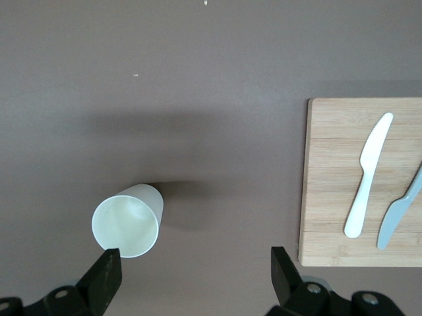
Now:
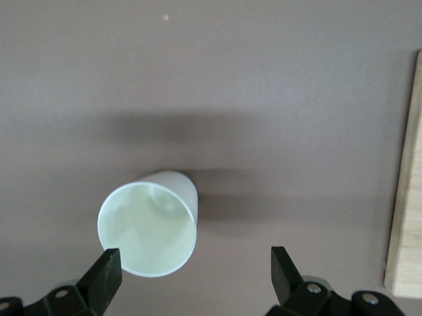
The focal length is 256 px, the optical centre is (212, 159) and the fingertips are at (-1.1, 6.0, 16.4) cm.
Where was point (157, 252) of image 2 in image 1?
[133, 243]
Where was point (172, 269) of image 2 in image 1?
[142, 252]
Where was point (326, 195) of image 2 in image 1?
[255, 198]
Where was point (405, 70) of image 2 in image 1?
[301, 112]
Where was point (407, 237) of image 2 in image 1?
[308, 225]
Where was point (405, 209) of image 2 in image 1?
[305, 206]
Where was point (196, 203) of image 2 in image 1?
[161, 207]
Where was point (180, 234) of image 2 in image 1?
[148, 229]
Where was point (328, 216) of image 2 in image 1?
[257, 213]
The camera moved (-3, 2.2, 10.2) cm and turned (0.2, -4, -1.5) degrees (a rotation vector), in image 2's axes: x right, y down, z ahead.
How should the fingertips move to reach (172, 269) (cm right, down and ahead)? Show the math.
Match in image 1: (142, 252)
Lens distortion: small
Corrected for the turn = (142, 252) rotated by (-0.2, 4, 1.5) degrees = (158, 250)
Parallax in y = 250 - 269 = -19 px
Pixels from centre = 250 - 159 = 91 px
Depth = (focal length * move down - pixels from centre * move ahead) / parallax = (256 * 2.2 - 91 * 10.2) / (-19) = (563.2 - 928.2) / (-19) = -365 / (-19) = 19.2 cm
Right of the camera ~ -3.0 cm
Down from the camera ~ 8.4 cm
Offset = (right, down, depth) - fingertips = (-3.0, 8.4, 19.2) - (-1.1, 6.0, 16.4) = (-1.9, 2.4, 2.8) cm
Between the fingers? no
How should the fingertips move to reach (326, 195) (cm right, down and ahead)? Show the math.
Match in image 1: (255, 198)
Lens distortion: small
Corrected for the turn = (255, 198) rotated by (-0.2, 4, 1.5) degrees = (273, 201)
Parallax in x = 273 - 326 = -53 px
Pixels from centre = 273 - 212 = 61 px
Depth = (focal length * move right - pixels from centre * move ahead) / parallax = (256 * (-3) - 61 * 10.2) / (-53) = (-768 - 622.2) / (-53) = -1390.2 / (-53) = 26.2 cm
Right of the camera = (x - centre x) * depth / focal length = (326 - 212) * 26.2 / 256 = 11.7 cm
Down from the camera = (y - centre y) * depth / focal length = (195 - 159) * 26.2 / 256 = 3.7 cm
Offset = (right, down, depth) - fingertips = (11.7, 3.7, 26.2) - (-1.1, 6.0, 16.4) = (12.8, -2.3, 9.8) cm
Between the fingers? no
